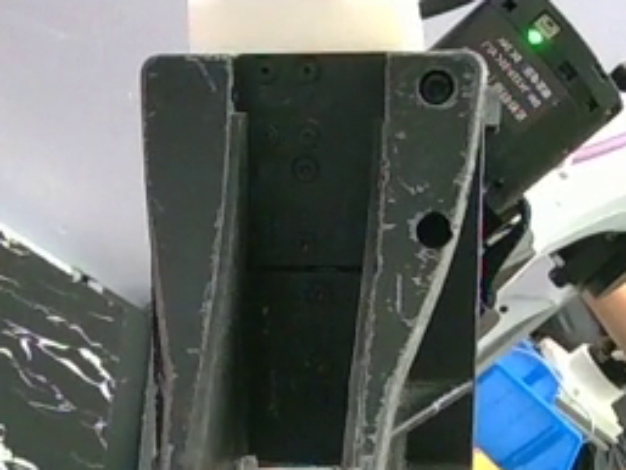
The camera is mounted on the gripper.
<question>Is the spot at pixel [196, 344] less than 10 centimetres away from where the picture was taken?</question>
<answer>no</answer>
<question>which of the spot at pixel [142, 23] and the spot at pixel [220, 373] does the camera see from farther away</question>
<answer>the spot at pixel [142, 23]</answer>
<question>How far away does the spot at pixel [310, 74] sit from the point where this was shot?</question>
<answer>roughly 22.7 centimetres</answer>
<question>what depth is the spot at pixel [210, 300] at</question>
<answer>roughly 19.7 centimetres</answer>
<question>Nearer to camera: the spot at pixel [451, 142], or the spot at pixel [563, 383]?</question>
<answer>the spot at pixel [451, 142]</answer>
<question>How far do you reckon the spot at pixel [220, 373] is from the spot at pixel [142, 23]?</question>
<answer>roughly 67.0 centimetres</answer>
